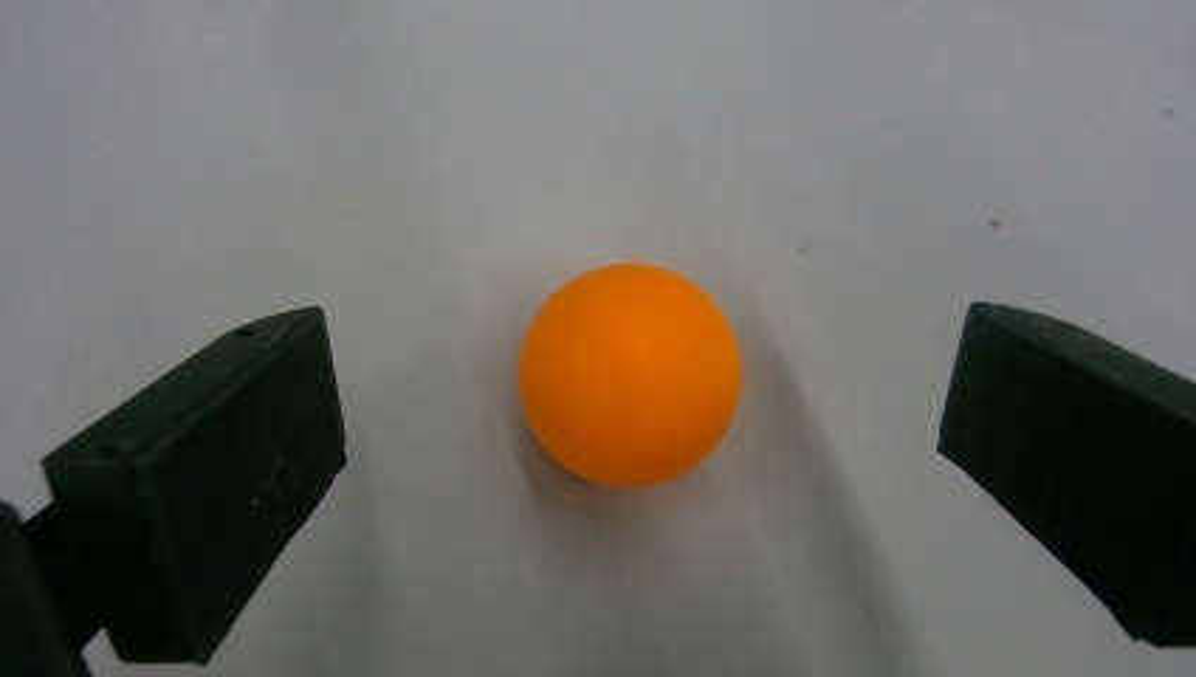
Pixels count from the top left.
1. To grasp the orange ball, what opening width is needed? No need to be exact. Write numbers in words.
four centimetres
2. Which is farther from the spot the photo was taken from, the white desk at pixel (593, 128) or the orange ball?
the white desk
